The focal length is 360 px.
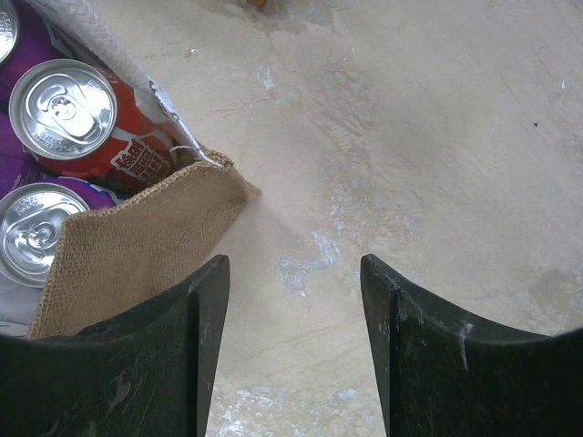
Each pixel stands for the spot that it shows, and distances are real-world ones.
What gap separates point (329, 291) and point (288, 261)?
0.144 ft

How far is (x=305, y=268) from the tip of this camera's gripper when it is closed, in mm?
161

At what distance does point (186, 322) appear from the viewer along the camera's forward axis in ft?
0.301

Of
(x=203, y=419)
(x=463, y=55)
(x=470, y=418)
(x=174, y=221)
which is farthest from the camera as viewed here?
(x=463, y=55)

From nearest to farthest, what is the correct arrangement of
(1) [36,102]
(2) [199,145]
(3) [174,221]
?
(2) [199,145] → (1) [36,102] → (3) [174,221]

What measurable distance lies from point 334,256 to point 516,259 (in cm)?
17.0

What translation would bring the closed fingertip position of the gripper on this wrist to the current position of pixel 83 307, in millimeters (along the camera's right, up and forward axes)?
(-101, -24, 19)

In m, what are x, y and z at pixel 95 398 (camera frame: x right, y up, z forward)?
(-0.032, -0.028, 0.057)

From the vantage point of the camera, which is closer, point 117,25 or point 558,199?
point 117,25

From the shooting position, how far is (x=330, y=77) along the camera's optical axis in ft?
1.049

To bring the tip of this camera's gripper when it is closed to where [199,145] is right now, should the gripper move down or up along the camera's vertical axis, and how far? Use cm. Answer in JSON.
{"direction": "up", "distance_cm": 4.8}

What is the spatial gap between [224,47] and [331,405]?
0.324 metres

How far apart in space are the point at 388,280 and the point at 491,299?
0.864 feet

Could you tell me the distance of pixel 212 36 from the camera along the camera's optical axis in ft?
1.024

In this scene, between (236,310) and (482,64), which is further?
(482,64)

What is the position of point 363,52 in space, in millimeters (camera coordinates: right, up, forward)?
(60, 156, 324)

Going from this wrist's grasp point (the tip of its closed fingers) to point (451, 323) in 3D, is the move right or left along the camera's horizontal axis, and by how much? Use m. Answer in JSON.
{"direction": "right", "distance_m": 0.035}

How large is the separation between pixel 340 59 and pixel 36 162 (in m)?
0.250

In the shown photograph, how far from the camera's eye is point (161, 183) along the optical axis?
5.86 inches

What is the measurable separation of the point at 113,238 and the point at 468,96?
0.321 meters

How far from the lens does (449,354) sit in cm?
6.2

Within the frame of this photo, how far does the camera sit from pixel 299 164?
1.027 ft

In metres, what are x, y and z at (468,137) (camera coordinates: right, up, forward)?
(0.158, 0.079, 0.328)

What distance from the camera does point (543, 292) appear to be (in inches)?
12.86

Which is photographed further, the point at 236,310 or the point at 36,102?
the point at 236,310

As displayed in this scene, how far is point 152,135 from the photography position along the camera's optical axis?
0.735 ft

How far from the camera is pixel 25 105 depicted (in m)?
0.184
